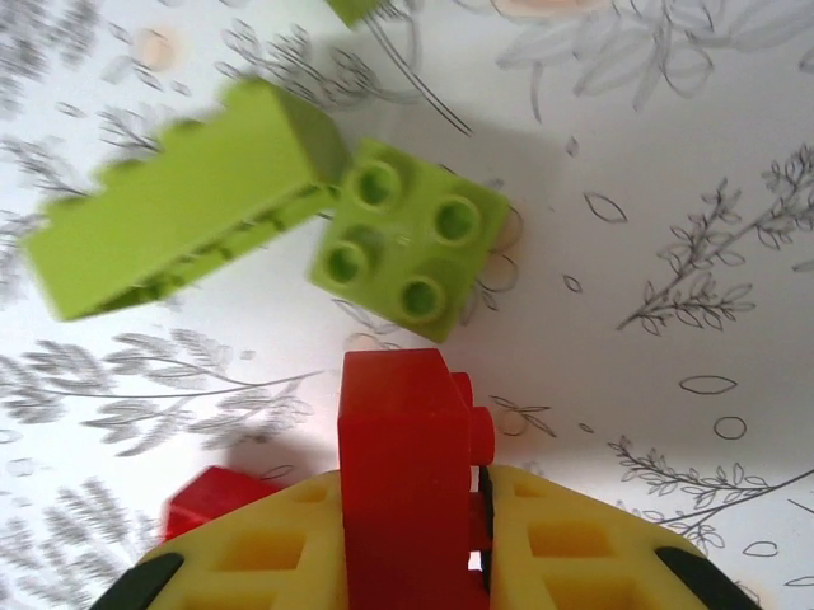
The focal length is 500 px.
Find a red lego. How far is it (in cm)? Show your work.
Location: (413, 435)
Edges: (341, 479), (469, 479)
Apparent size = 469 - 341 = 128 px
Physical size ≈ 1.9 cm
Depth = focal length × physical size / apparent size = 500 × 1.9 / 128 = 7.4 cm
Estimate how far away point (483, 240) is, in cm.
9.4
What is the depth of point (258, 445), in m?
0.134
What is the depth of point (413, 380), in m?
0.085
